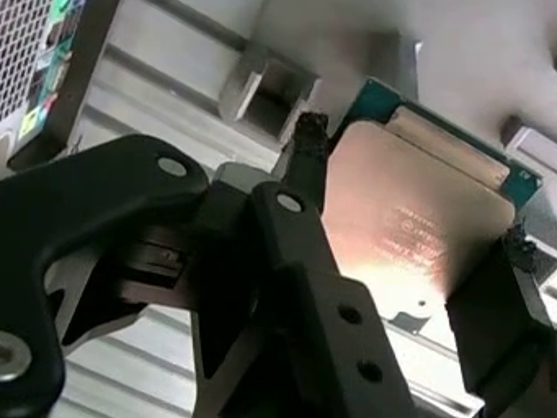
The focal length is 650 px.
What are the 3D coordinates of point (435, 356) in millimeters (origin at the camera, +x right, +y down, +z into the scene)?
(110, 104, 441)

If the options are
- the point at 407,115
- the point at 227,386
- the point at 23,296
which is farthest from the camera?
the point at 407,115

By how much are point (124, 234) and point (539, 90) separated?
293mm

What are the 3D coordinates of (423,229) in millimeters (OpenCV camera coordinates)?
(32, 5, 142)

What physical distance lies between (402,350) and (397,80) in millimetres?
230

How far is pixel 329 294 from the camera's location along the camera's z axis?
0.087m

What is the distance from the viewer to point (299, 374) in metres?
0.079

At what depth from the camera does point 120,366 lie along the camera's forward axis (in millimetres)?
490

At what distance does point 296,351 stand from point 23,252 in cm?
3.5

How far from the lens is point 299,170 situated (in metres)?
0.127

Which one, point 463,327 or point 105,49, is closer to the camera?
point 463,327

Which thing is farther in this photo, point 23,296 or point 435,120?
point 435,120

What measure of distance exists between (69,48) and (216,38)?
0.075 metres

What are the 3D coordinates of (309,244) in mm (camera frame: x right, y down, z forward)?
(5, 5, 100)

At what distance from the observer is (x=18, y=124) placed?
13.26 inches

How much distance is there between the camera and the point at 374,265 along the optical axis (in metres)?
0.148

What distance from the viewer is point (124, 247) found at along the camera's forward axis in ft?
0.336

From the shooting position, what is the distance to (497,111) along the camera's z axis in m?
0.344

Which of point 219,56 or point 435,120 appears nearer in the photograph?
point 435,120

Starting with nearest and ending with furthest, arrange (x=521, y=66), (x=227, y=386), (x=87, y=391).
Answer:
(x=227, y=386), (x=521, y=66), (x=87, y=391)

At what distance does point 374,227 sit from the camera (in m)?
0.143

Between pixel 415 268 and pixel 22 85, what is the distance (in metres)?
0.234

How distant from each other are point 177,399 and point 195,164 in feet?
1.382
